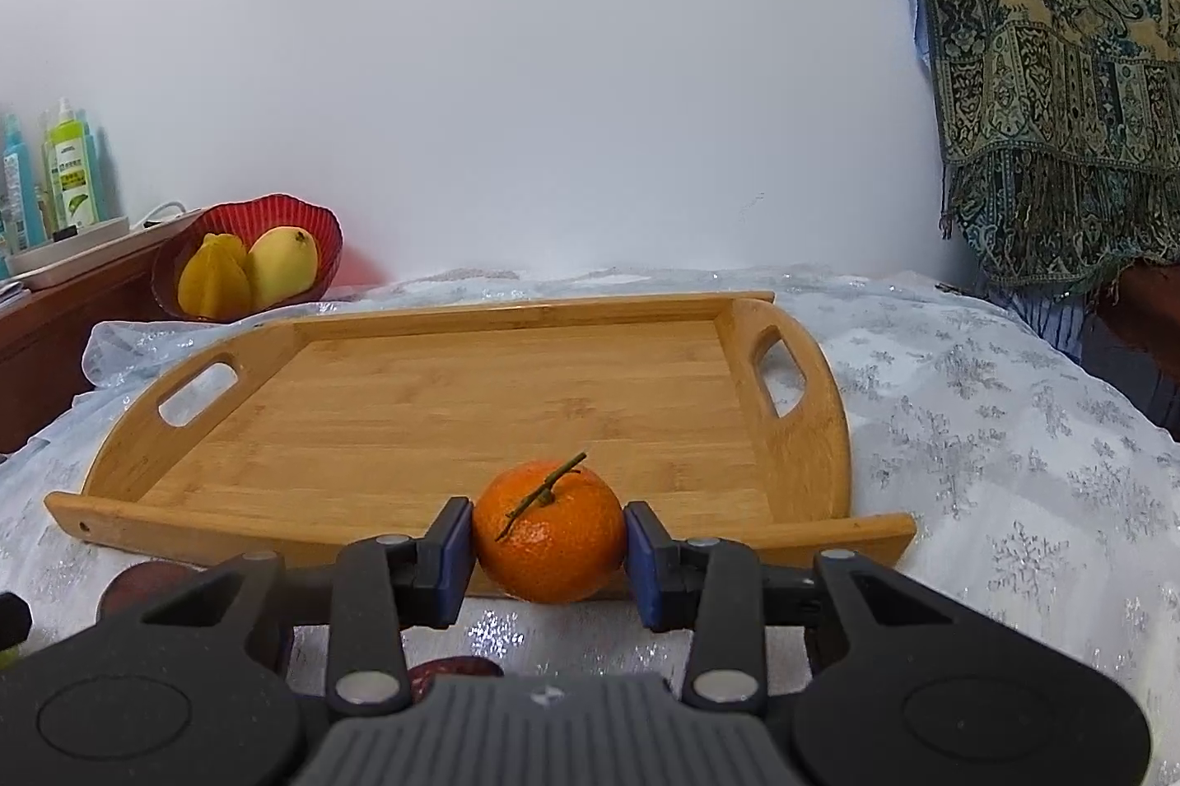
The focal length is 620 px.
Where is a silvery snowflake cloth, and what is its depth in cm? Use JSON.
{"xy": [1066, 520], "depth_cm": 18.9}
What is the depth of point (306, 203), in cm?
72.3
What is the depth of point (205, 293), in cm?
51.9
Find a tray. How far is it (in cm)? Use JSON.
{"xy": [352, 423], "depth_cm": 32.0}
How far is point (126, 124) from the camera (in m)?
0.695
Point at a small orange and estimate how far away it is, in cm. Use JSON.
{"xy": [554, 550], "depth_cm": 12.4}
